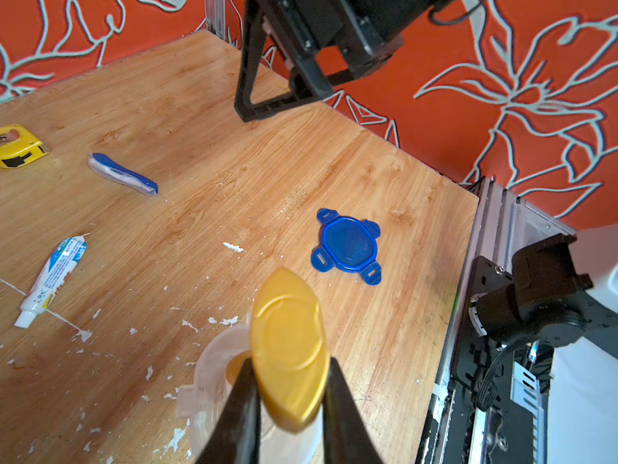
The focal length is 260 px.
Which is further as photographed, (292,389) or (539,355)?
(539,355)

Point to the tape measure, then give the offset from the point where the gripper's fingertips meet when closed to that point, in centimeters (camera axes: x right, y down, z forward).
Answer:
(13,145), offset (-44.5, -17.1, 26.8)

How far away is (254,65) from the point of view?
0.691ft

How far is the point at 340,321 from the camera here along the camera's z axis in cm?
37.9

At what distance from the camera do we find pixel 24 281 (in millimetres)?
310

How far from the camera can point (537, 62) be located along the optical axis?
0.439 meters

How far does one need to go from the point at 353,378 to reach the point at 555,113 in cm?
53.7

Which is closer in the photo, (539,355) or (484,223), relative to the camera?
(539,355)

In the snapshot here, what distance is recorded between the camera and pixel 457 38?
1.517 ft

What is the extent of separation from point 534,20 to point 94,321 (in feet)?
2.425

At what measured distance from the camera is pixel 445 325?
420 mm

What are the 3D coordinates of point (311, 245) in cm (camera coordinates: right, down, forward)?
(0.4, 1.9, 42.8)

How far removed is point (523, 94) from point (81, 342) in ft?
2.474

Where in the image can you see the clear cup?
(216, 362)

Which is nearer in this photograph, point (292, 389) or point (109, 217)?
point (292, 389)

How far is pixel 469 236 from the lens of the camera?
52.6 cm

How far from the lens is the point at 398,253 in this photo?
1.524ft

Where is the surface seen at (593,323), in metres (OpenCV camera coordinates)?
(0.307, 0.092, 0.304)

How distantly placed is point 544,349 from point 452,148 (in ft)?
1.225
